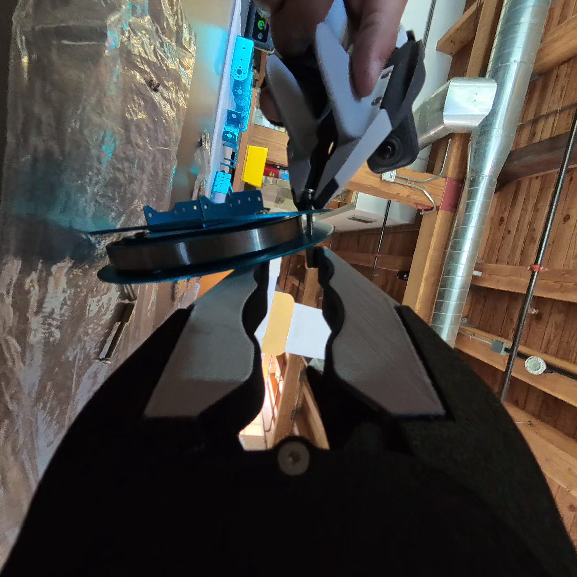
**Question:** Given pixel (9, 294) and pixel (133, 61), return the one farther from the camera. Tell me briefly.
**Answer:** Pixel (133, 61) is farther.

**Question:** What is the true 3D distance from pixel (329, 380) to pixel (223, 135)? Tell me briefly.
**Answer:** About 490 millimeters, straight-line.

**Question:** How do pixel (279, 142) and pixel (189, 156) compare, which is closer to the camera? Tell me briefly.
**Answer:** Pixel (189, 156) is closer to the camera.

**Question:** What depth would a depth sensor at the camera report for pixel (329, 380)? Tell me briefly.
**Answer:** It's about 72 millimeters away.

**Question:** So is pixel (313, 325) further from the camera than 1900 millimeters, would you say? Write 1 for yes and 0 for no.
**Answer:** 0

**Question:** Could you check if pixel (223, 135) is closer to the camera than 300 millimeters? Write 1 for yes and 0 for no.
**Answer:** 0

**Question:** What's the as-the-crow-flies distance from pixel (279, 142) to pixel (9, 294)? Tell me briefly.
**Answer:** My estimate is 2818 millimeters.

